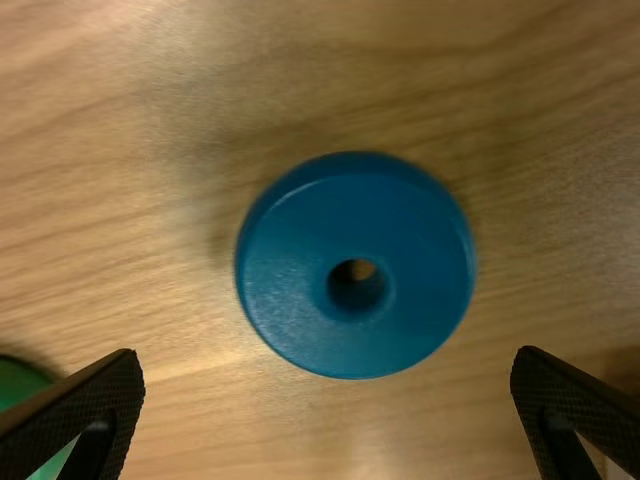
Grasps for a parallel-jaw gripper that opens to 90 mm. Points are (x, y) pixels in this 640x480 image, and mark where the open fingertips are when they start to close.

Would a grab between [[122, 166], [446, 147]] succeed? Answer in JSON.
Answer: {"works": false, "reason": "slips"}

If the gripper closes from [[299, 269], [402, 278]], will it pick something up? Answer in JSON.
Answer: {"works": false, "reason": "too_narrow"}

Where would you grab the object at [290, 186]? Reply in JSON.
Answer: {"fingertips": [[211, 273], [502, 248]]}

